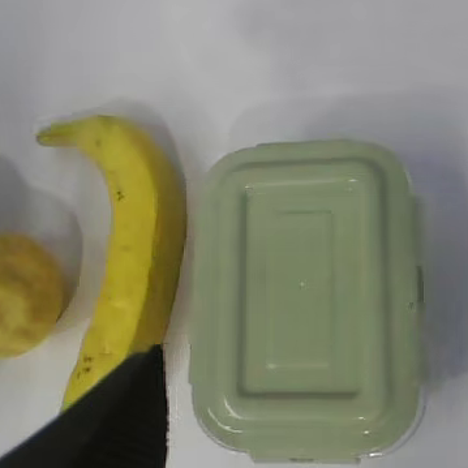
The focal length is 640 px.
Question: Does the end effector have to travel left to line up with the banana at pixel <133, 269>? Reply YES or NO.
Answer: YES

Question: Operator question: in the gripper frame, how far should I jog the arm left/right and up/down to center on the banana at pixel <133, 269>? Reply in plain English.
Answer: To center the banana at pixel <133, 269> on the tool axis, the gripper moves 9.3 centimetres to the left and 7.0 centimetres down.

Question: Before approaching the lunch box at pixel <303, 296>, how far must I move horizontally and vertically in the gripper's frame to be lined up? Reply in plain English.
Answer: Move the gripper 0.5 centimetres to the left and 6.2 centimetres down.

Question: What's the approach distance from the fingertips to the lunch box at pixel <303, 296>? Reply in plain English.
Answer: Approximately 15.6 centimetres.

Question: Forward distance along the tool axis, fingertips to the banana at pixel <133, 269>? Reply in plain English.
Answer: Approximately 20.3 centimetres.

